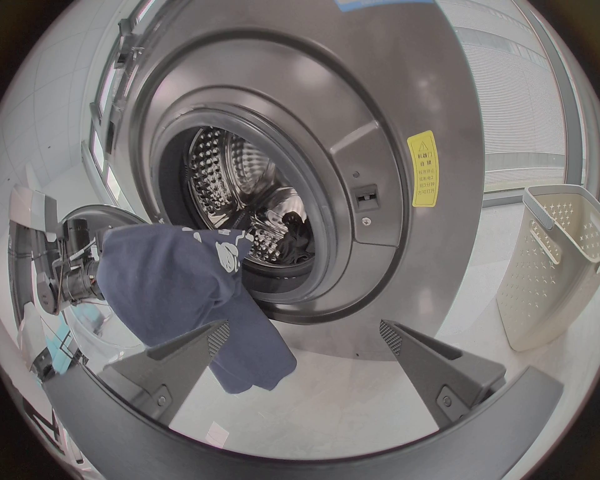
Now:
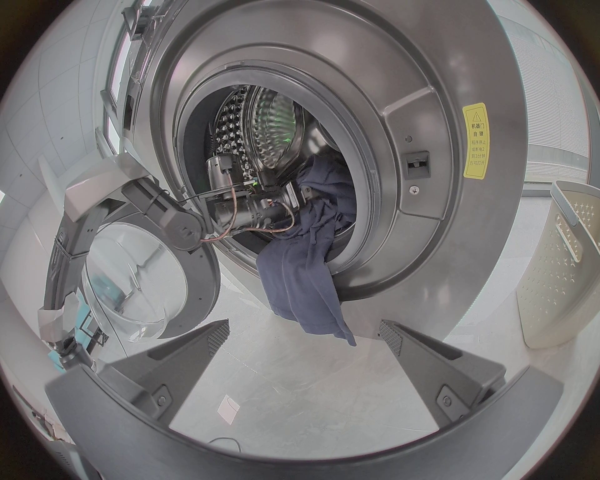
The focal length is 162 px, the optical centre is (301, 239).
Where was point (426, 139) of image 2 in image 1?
[372, 174]
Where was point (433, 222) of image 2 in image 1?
[389, 249]
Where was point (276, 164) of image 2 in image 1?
[252, 189]
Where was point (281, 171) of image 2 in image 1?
[257, 197]
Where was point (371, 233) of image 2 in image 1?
[331, 262]
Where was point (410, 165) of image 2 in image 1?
[360, 198]
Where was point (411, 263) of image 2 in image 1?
[374, 288]
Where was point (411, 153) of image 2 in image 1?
[359, 188]
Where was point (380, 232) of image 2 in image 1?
[339, 260]
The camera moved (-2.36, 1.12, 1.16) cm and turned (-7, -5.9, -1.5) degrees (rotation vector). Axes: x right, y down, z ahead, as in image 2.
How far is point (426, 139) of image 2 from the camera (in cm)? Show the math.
In image 1: (372, 174)
Lens distortion: too large to triangulate
Depth ≈ 8.7 cm
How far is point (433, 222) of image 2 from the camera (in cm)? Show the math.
In image 1: (389, 249)
Lens distortion: too large to triangulate
Depth ≈ 12.5 cm
